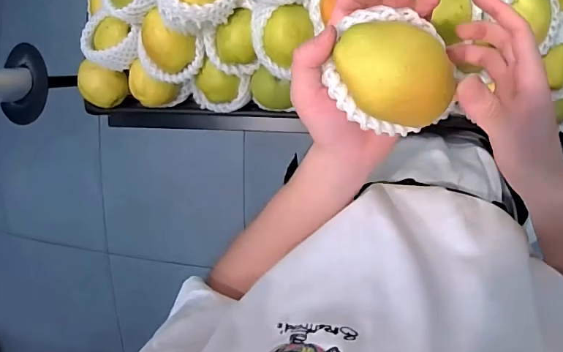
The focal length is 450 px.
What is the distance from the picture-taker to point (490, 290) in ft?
1.003

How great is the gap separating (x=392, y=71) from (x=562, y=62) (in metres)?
0.281

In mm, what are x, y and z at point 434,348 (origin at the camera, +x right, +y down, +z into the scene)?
(95, 113, 263)

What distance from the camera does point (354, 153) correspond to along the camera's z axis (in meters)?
0.348

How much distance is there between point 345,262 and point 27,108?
0.499 metres

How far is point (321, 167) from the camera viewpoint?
357 millimetres

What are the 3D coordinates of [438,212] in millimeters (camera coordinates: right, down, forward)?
(138, 33, 380)

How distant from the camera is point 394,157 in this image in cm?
50.6

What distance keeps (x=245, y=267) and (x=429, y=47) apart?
0.251m

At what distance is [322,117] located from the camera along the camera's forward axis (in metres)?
0.328

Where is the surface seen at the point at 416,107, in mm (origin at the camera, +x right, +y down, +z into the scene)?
(89, -45, 284)

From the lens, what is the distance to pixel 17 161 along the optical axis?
1.726 m

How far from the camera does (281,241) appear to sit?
39.3cm

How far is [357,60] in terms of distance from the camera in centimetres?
28.1

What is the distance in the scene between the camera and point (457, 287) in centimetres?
31.0
